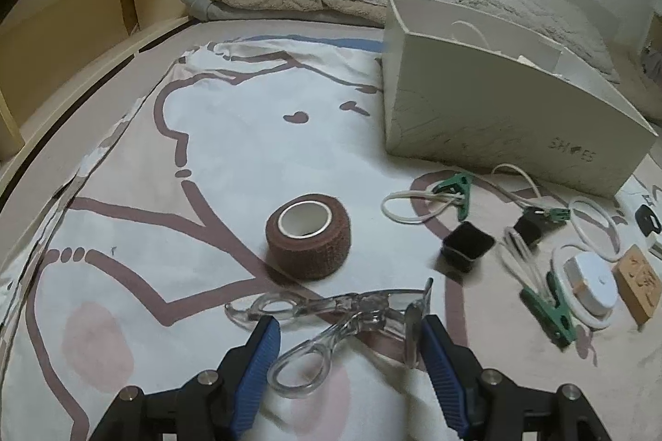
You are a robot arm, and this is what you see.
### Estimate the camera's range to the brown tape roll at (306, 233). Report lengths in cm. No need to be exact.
About 15 cm from the camera.

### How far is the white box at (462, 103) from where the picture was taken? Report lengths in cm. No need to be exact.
It's 19 cm away.

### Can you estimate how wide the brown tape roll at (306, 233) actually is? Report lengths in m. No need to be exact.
Looks like 0.04 m.

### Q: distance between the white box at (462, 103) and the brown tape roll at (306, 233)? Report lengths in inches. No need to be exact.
Roughly 6 in in a straight line.

